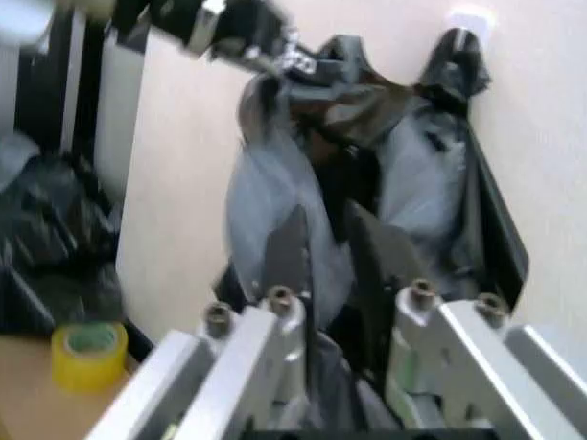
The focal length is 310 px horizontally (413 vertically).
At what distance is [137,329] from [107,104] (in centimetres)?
60.3

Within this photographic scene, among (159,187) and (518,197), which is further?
(159,187)

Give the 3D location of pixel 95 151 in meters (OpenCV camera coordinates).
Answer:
(-0.687, -0.177, 1.073)

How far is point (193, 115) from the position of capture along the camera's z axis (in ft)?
2.03

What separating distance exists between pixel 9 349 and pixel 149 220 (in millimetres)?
294

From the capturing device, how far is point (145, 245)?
0.71 m

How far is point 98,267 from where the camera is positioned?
2.467ft

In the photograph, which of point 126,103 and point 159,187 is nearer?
point 159,187

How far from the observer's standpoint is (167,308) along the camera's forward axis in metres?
0.68

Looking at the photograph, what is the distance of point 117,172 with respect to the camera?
104.3 cm

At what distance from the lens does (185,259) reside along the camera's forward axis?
64.7 cm

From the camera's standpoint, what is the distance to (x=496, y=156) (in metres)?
0.38

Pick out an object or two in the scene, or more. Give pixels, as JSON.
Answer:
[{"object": "yellow tape roll", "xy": [87, 354]}]

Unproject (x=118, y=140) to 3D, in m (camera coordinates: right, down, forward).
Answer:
(-0.574, -0.195, 1.015)

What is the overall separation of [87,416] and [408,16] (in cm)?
68.2

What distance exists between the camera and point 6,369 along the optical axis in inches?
20.98

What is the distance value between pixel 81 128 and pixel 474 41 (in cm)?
114.4

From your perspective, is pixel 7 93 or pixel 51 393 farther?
pixel 7 93
